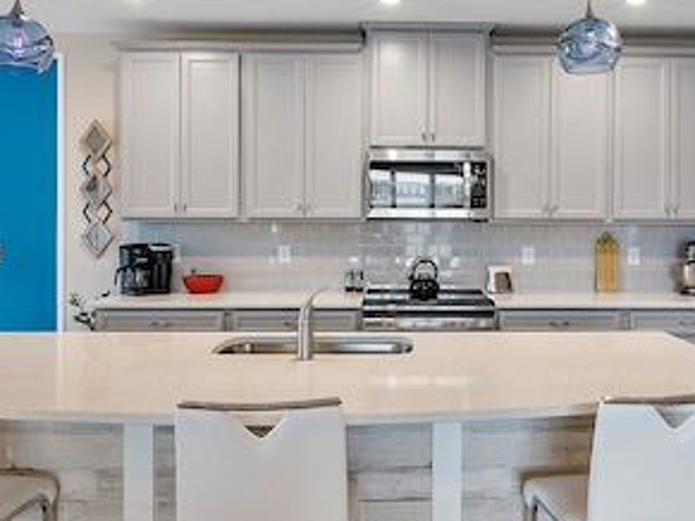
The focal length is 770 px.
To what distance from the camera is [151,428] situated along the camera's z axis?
245 cm

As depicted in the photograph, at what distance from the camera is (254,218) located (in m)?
4.87

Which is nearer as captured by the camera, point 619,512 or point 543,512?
point 619,512

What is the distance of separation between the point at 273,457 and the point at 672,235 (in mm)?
3949

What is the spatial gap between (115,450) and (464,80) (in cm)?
313

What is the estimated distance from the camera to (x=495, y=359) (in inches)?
104

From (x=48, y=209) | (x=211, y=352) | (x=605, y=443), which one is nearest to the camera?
(x=605, y=443)

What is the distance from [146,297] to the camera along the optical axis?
488 cm

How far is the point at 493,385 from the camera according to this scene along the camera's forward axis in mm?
2254

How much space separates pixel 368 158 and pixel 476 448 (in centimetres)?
264

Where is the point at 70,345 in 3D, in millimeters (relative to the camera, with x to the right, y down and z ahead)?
(-1038, 315, 3038)

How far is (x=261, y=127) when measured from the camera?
482 centimetres

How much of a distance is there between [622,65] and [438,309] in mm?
1961

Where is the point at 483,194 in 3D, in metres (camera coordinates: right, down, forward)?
(0.86, -0.42, 4.73)

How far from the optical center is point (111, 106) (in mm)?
5221

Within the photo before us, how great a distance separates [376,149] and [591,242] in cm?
160

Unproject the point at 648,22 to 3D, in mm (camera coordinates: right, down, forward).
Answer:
(1887, -1489, 4590)

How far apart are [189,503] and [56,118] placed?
3.93m

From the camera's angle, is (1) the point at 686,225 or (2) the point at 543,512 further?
(1) the point at 686,225

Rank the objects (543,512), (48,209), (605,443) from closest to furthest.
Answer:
(605,443)
(543,512)
(48,209)

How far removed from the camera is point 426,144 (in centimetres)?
472

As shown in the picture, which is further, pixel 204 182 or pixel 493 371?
pixel 204 182

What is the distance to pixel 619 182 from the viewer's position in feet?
15.5
